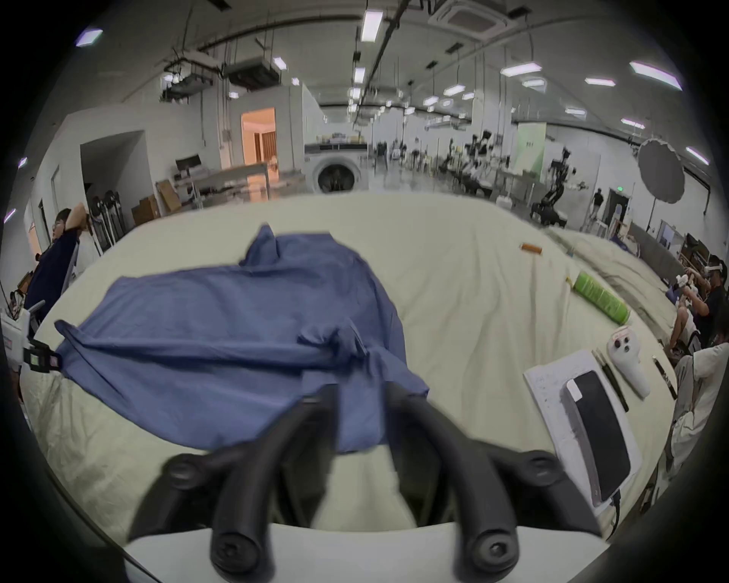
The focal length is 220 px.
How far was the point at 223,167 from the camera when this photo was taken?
15.411 ft

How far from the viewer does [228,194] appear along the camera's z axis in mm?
4418

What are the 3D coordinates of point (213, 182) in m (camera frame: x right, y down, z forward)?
(-1.346, -0.979, 1.449)

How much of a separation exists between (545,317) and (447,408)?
0.241 m

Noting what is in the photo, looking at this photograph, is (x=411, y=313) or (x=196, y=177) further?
(x=196, y=177)

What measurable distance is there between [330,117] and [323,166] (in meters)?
6.243

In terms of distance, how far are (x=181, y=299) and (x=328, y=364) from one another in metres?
0.311

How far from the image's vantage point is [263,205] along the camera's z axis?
74.7 centimetres

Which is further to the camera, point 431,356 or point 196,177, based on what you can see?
point 196,177

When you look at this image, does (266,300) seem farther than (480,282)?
No

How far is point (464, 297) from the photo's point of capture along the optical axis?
12.02 inches

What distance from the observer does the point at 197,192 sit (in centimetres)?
152.0

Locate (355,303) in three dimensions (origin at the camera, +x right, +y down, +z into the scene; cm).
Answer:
(-1.2, 1.4, 26.9)

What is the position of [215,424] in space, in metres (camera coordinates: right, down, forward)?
(-0.106, 0.094, 0.109)

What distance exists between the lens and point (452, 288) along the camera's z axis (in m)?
0.323

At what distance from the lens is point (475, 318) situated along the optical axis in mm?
271

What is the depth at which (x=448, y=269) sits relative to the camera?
1.197 ft

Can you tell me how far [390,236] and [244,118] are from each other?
7.544m

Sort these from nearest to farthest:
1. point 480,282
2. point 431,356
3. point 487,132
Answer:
point 431,356 < point 480,282 < point 487,132

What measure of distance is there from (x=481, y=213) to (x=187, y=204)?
20.480 ft

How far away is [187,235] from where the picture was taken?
537 millimetres

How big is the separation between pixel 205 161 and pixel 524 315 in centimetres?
734.4

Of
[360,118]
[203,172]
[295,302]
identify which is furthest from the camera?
[360,118]
